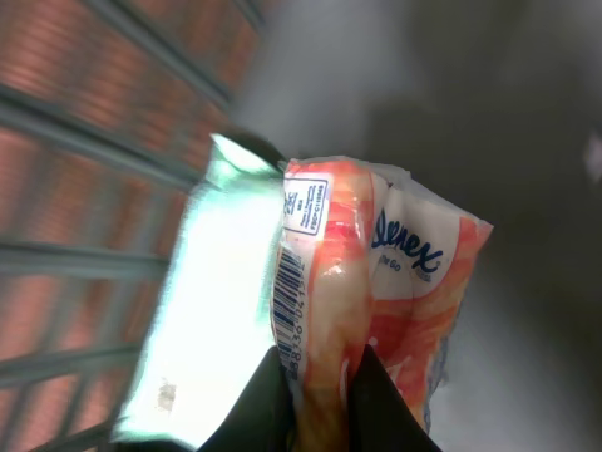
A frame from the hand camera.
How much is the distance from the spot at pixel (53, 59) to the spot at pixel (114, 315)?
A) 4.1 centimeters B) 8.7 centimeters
B

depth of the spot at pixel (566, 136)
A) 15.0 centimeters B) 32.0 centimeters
A

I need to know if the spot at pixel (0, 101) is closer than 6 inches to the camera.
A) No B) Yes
B

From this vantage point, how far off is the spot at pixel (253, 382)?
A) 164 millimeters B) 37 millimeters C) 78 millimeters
C

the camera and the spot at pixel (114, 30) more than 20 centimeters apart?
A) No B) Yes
A

